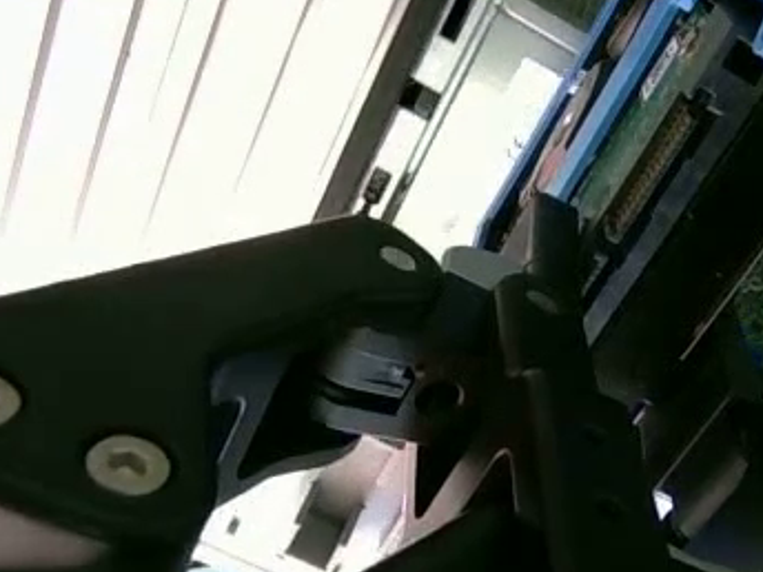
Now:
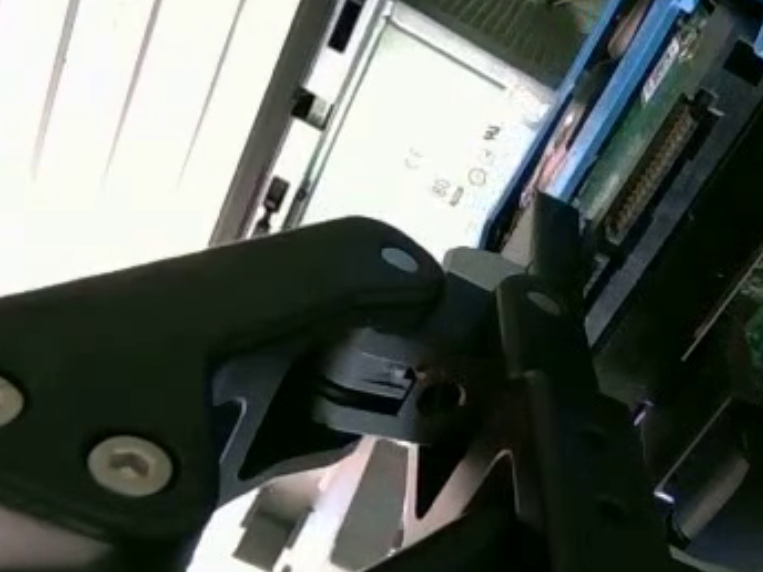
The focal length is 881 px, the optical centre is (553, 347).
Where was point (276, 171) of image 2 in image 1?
[378, 162]
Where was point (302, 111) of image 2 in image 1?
[409, 101]
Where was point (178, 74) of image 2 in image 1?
[245, 66]
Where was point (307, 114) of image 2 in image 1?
[413, 104]
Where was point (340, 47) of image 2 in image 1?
[451, 36]
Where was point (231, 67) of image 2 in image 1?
[299, 60]
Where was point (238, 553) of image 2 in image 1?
[291, 550]
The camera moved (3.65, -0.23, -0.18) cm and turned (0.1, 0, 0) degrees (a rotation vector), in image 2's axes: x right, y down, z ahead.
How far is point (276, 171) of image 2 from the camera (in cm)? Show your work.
Same point in image 1: (378, 162)
Lens distortion: small
With the camera's turn undone = (378, 162) rotated by (-0.1, 0, 0) degrees = (378, 164)
Parallax in x = 378 − 276 = 102 px
Pixels from centre = 378 − 553 = -175 px
Depth = (focal length × move right − pixels from centre × move ahead) ÷ parallax = (881 × 3.65 − (-175) × (-0.18)) ÷ 102 = (3215.65 − 31.5) ÷ 102 = 3184.15 ÷ 102 = 31.2 cm
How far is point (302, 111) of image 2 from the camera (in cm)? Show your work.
Same point in image 1: (409, 101)
Lens distortion: small
With the camera's turn undone = (409, 101) rotated by (-0.1, 0, 0) degrees = (409, 103)
Parallax in x = 409 − 302 = 107 px
Pixels from centre = 409 − 553 = -144 px
Depth = (focal length × move right − pixels from centre × move ahead) ÷ parallax = (881 × 3.65 − (-144) × (-0.18)) ÷ 107 = (3215.65 − 25.92) ÷ 107 = 3189.73 ÷ 107 = 29.8 cm
